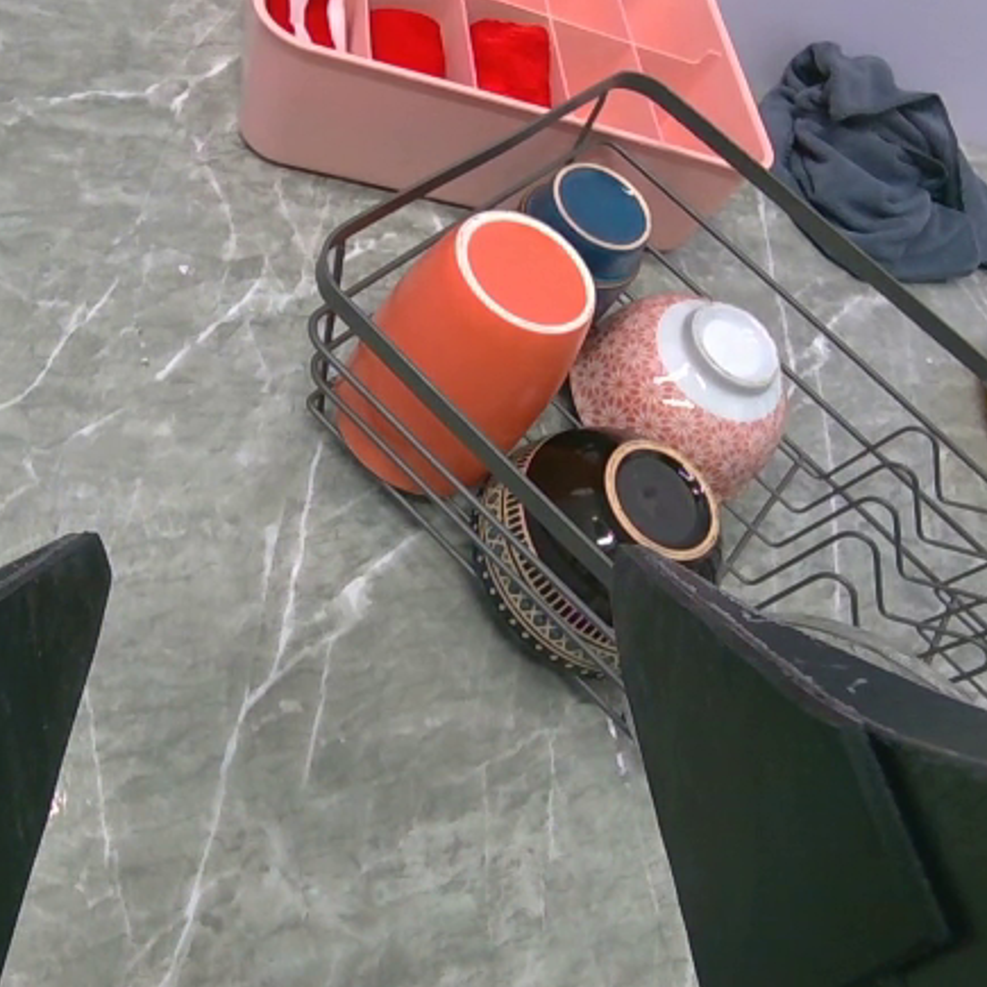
> How far forward of the tool tip is the cup seen at x=588, y=200, along the tool axis?
~260mm.
> How much left-right adjustment before the fingers are lined up with the cup seen at x=588, y=200?
Right 91mm.
